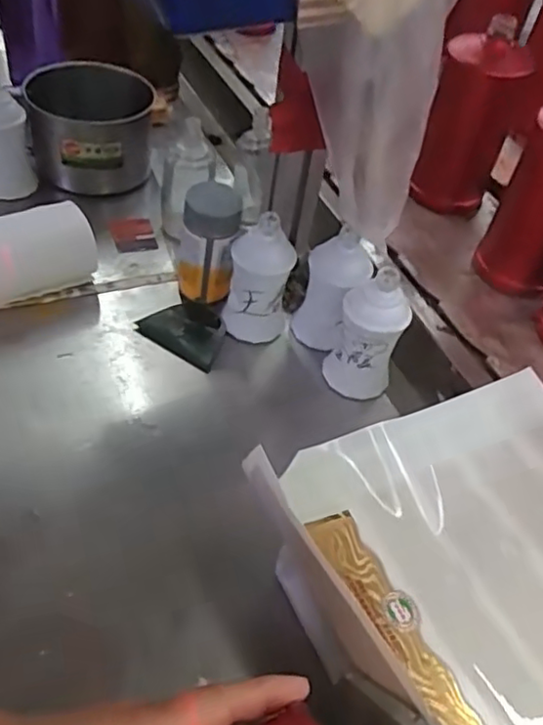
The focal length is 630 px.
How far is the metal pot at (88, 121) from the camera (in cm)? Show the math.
Endpoints: (89, 61), (90, 197)
Physical size ≈ 15.5 cm
Size in pixels = √((90 − 89)² + (197 − 61)²) = 136 px
Depth = focal length × physical size ÷ size in pixels = 630 × 15.5 ÷ 136 = 71.8 cm
